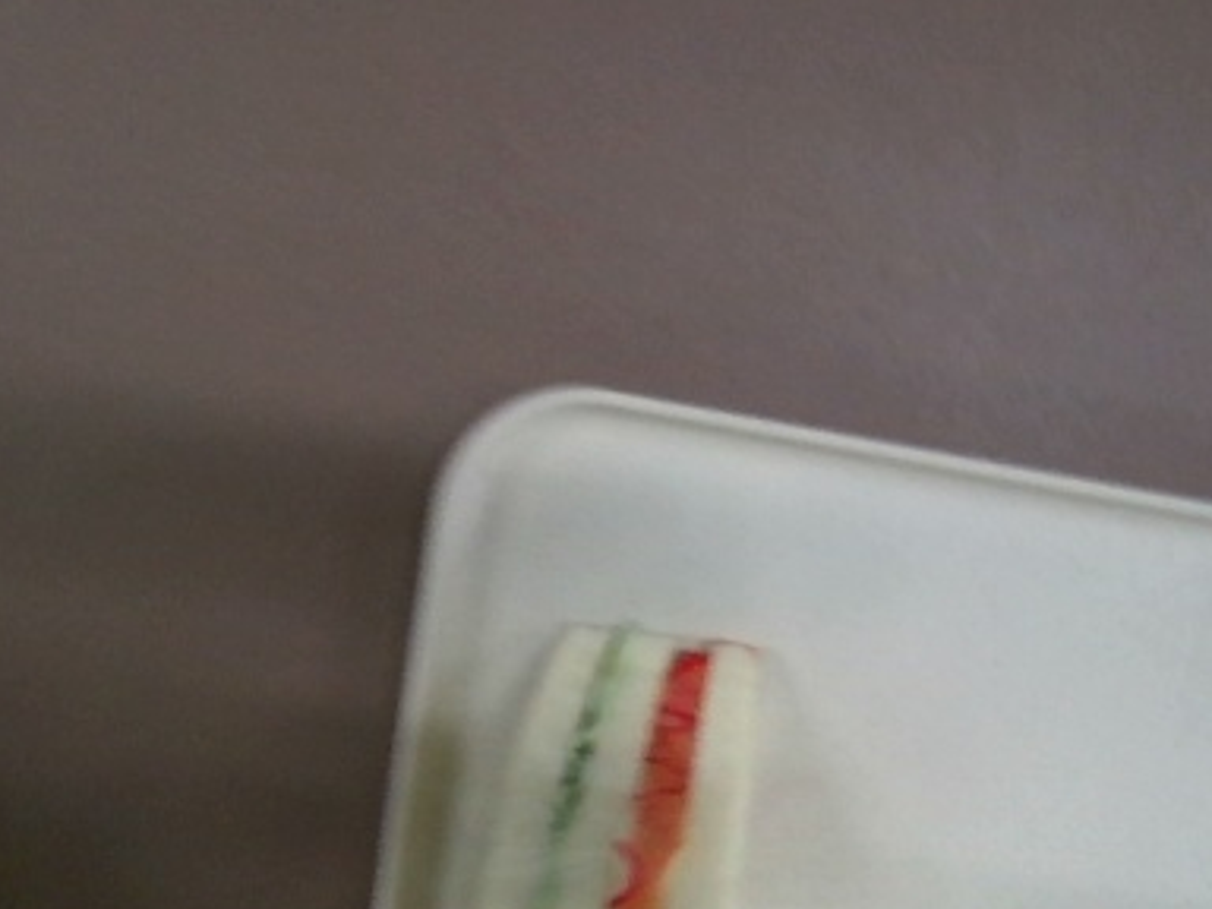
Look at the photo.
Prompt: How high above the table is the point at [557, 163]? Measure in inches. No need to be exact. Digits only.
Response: 0

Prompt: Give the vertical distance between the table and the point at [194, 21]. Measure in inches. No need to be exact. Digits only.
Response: 0

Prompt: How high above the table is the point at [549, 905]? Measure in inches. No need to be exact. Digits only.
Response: 2

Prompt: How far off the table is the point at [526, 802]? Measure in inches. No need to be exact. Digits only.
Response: 1

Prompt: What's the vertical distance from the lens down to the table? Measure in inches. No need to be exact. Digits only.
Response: 12

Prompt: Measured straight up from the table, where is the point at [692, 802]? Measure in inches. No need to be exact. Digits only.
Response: 1

